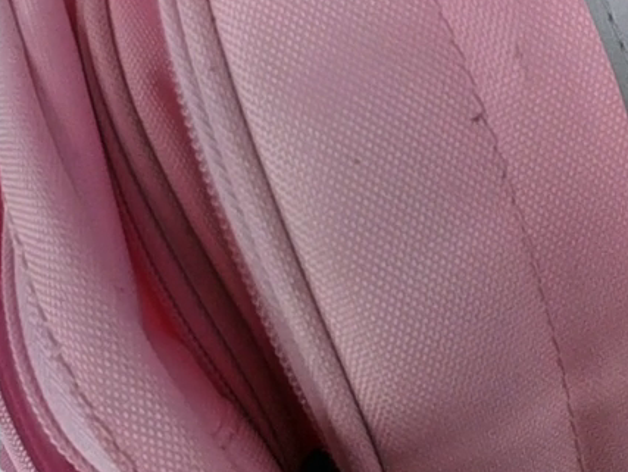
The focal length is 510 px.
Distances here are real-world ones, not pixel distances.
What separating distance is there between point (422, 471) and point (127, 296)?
4.7 centimetres

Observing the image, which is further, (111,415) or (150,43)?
(150,43)

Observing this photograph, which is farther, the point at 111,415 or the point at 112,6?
the point at 112,6

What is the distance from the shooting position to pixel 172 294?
0.075 m

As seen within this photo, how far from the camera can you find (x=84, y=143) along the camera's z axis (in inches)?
2.78

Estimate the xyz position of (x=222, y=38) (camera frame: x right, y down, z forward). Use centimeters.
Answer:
(-1.1, -2.5, 6.0)

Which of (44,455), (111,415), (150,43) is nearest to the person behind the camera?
(111,415)

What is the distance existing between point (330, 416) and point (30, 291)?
4.4 cm

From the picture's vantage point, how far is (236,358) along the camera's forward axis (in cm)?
7.7

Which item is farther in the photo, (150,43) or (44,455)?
(44,455)

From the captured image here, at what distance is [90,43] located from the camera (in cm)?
7.6

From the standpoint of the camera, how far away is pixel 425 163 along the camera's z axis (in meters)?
0.061

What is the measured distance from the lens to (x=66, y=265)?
0.061 m

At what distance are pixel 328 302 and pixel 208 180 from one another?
2.2cm

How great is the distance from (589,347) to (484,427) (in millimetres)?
18

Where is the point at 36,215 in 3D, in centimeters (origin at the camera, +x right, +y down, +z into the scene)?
(-3.8, -0.3, 6.3)

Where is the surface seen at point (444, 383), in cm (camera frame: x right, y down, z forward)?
(1.7, 1.9, 6.3)

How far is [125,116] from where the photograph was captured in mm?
76

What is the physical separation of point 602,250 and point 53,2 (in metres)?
0.097

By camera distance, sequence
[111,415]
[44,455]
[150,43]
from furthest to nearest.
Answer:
[44,455] → [150,43] → [111,415]

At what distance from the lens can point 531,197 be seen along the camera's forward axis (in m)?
0.061

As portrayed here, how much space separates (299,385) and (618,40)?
0.065 metres

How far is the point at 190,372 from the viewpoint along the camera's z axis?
2.70 inches
